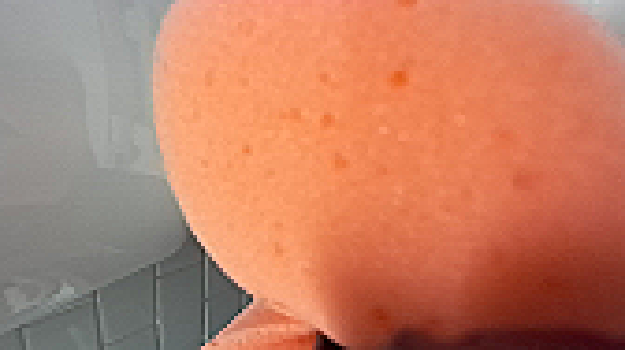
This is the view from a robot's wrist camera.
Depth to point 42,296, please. 26.4 centimeters
